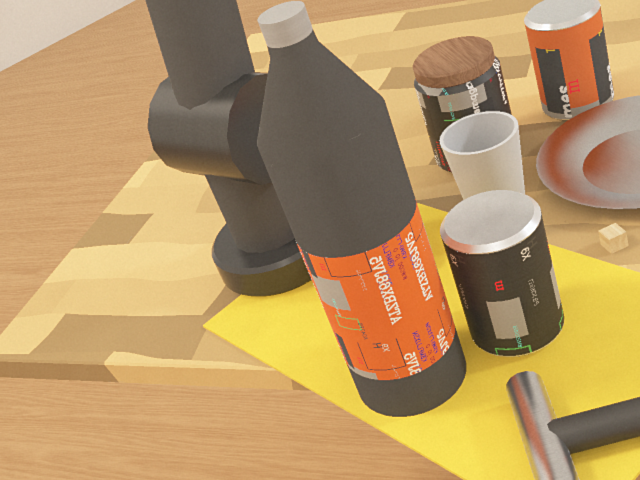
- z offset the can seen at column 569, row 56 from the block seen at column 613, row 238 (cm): 14.5
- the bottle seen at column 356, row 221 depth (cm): 59.7
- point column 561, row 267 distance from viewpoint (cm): 77.8
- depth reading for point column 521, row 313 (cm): 68.2
